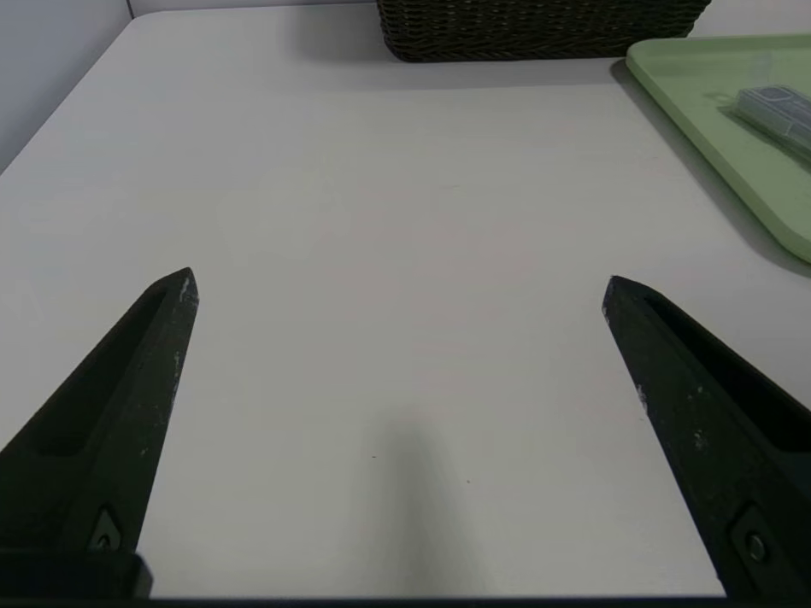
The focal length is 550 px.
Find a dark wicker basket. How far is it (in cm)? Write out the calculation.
Pixel: (443, 26)
Edge pixels: (381, 27), (691, 27)
Apparent size = 691 - 381 = 310 px
Real size ≈ 23.5 cm
Distance = focal length · real size / apparent size = 550 · 23.5 / 310 = 41.7 cm
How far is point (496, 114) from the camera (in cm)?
37.2
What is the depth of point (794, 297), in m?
0.24
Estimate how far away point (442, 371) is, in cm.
22.0
